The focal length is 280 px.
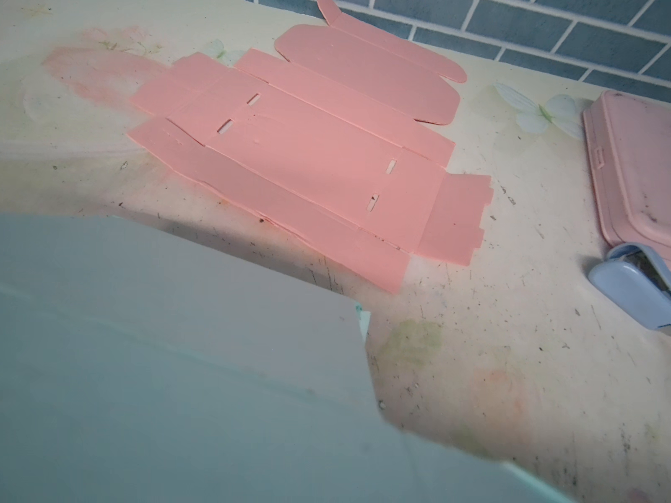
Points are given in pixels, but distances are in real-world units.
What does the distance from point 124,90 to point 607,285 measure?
17.25 inches

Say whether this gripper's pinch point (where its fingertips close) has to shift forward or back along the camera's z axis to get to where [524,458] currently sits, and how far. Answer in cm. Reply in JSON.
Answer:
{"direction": "forward", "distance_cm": 7.8}

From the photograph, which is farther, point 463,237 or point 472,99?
point 472,99

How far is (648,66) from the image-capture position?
417 millimetres

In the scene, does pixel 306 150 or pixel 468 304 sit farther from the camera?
pixel 306 150

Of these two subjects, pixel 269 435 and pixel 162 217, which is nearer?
pixel 269 435

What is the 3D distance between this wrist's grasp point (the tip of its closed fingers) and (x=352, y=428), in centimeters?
1.6

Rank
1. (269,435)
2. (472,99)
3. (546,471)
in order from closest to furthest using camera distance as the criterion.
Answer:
(269,435), (546,471), (472,99)

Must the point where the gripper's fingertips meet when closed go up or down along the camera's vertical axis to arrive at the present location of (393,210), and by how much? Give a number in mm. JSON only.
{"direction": "up", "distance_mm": 86}

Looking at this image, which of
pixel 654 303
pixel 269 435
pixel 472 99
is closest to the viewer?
pixel 269 435

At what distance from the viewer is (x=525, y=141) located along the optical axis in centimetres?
32.4

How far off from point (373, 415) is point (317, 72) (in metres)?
0.320

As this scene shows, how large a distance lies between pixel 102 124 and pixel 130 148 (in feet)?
0.121

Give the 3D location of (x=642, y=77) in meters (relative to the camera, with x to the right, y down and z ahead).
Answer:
(0.418, -0.224, 0.427)

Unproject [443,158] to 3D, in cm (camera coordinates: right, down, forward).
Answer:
(10.3, -8.3, 28.5)

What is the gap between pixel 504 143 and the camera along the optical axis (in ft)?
1.034

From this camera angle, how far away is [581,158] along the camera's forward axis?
1.072 feet

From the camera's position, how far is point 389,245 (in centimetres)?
22.4

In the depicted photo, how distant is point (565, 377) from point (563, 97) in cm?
34.3

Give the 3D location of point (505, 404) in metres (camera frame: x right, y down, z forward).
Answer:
(0.106, 0.091, 0.183)

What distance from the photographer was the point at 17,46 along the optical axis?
25.9 cm

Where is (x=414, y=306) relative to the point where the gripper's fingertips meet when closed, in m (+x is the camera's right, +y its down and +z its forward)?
(0.062, -0.017, 0.112)

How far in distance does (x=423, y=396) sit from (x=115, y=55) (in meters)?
0.394

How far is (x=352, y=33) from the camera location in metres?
0.368

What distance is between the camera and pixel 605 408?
7.68 inches

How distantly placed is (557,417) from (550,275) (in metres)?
0.102

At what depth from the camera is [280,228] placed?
0.214m
